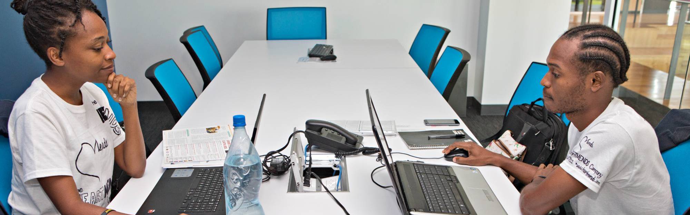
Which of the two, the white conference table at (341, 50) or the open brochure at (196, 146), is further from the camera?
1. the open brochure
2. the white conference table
2.
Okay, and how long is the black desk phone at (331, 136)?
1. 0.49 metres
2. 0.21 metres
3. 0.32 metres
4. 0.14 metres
2.
